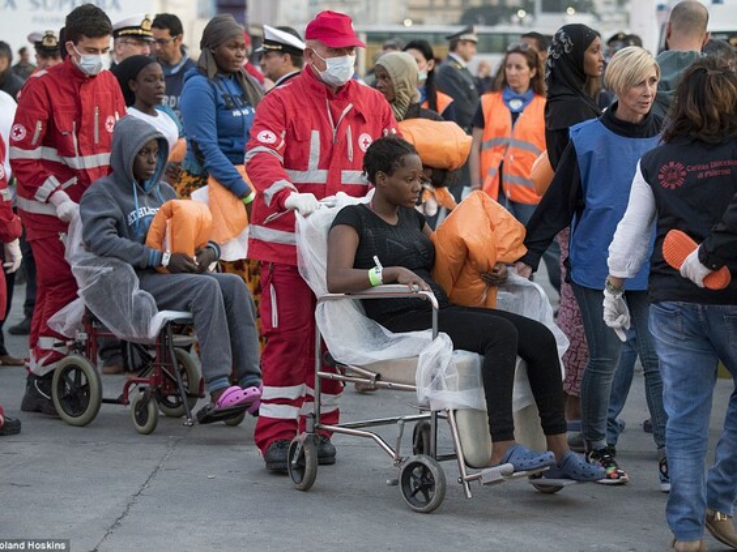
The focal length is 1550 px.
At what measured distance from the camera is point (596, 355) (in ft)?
22.4

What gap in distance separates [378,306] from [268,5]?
112ft

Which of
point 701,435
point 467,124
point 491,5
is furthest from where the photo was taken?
point 491,5

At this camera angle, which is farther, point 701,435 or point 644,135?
point 644,135

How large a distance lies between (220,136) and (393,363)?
3.02 m

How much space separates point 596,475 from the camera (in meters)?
6.26

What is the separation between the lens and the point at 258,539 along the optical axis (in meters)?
5.73

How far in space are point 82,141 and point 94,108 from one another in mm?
190

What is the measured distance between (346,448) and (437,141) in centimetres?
160

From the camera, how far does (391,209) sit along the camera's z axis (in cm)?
668

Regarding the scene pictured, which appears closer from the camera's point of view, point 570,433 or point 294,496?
point 294,496

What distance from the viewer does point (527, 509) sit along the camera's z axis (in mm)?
6320

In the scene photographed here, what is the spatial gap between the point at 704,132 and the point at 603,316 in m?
1.32

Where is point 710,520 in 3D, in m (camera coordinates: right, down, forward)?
(1.25, 0.90, 5.69)

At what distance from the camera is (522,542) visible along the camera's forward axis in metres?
5.76

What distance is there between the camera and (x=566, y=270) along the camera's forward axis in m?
7.05

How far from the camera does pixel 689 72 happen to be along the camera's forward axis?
18.5 ft

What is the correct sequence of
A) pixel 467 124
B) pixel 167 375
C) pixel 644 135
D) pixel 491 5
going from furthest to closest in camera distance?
pixel 491 5 → pixel 467 124 → pixel 167 375 → pixel 644 135

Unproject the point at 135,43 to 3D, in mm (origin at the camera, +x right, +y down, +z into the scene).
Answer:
(-1553, -1549, 10337)

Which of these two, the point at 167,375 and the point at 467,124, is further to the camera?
the point at 467,124

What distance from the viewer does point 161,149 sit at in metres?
8.28

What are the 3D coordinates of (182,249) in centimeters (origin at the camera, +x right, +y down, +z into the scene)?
(-96, -13, 797)

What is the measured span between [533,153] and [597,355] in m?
4.08
